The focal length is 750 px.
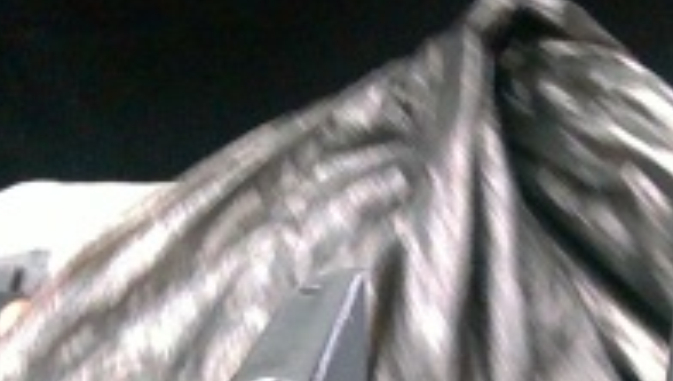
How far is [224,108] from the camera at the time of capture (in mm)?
1294

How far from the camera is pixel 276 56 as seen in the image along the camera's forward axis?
1.225m

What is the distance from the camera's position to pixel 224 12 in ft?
3.858

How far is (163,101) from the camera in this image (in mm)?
1288

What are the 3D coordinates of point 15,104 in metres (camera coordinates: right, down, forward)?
(-0.510, -0.133, 1.306)

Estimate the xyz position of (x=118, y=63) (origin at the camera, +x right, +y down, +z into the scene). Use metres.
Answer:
(-0.332, -0.193, 1.245)

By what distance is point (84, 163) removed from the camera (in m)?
1.388

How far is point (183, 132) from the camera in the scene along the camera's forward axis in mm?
1331

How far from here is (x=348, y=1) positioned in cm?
116.0

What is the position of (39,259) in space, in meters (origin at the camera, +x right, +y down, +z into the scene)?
(-0.575, 0.140, 1.549)

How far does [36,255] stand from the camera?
5.129 feet

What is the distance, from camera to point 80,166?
54.83 inches
